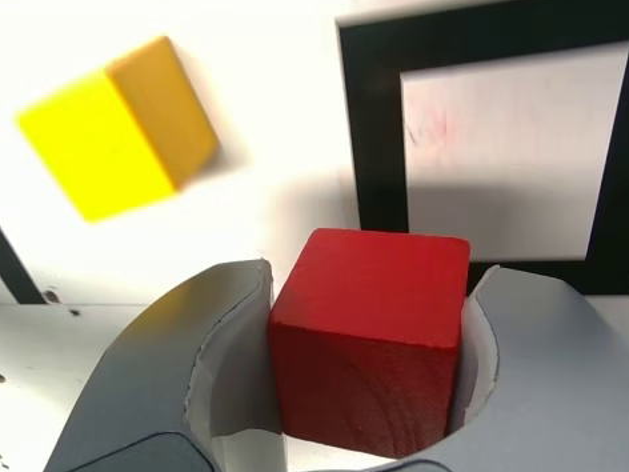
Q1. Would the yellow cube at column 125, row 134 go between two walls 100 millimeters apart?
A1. Yes.

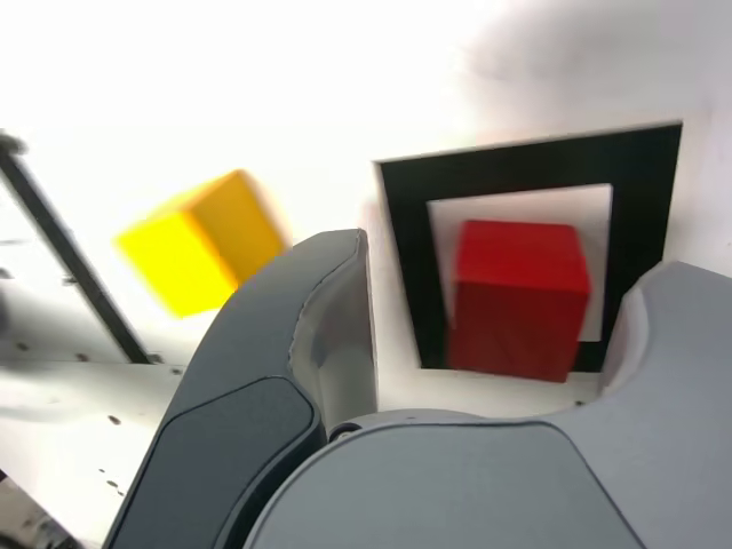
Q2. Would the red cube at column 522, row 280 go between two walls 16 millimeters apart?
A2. No.

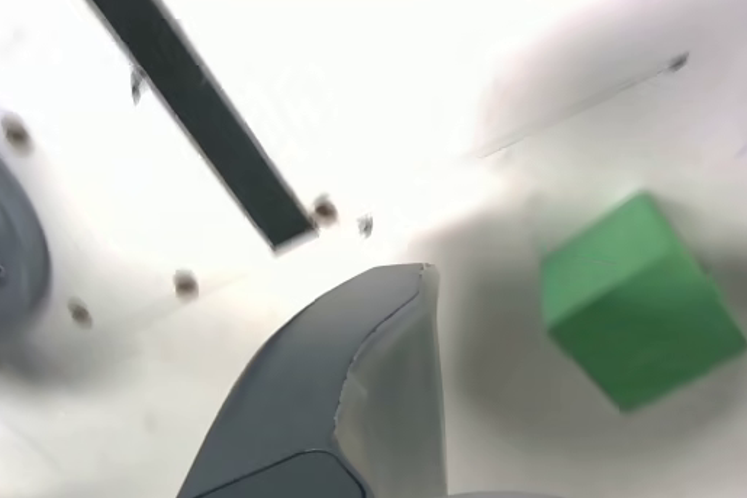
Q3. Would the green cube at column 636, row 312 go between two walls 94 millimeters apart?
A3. Yes.

